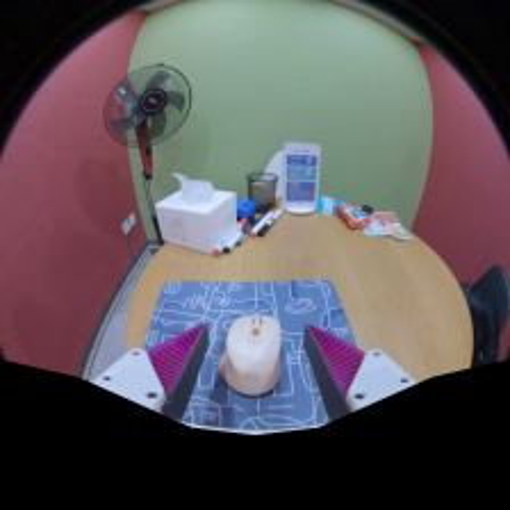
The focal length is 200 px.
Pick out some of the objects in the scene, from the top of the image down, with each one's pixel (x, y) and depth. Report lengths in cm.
white display stand: [301, 162], 48.5 cm
black mesh pen holder: [262, 187], 51.8 cm
blue snack packet: [324, 203], 61.5 cm
blue box: [244, 208], 49.3 cm
red snack packet: [351, 215], 51.5 cm
red snack packet: [385, 217], 55.5 cm
white wall socket: [130, 219], 133.0 cm
marker pen: [262, 221], 48.4 cm
white tissue box: [210, 224], 36.6 cm
marker pen: [237, 235], 43.4 cm
marker pen: [217, 249], 39.5 cm
white computer mouse: [253, 347], 19.8 cm
blue mouse pad: [297, 401], 17.9 cm

